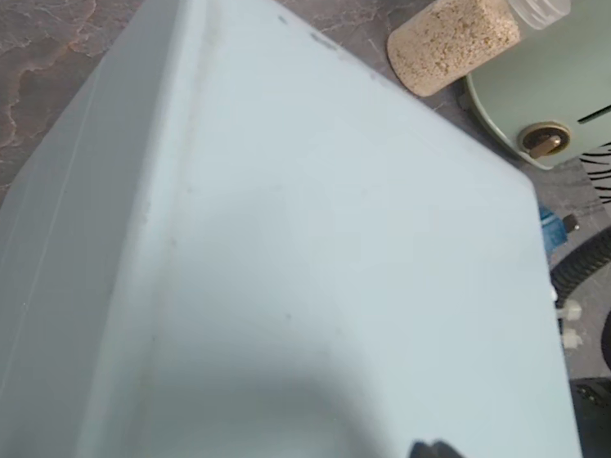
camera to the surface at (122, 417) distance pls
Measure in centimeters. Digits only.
7.6
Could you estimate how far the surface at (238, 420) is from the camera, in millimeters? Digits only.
90
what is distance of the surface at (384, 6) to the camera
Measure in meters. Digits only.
0.517
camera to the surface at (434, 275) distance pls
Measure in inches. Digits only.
5.5
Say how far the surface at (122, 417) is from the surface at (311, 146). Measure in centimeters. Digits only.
6.7
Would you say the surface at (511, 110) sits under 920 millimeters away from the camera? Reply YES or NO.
YES.
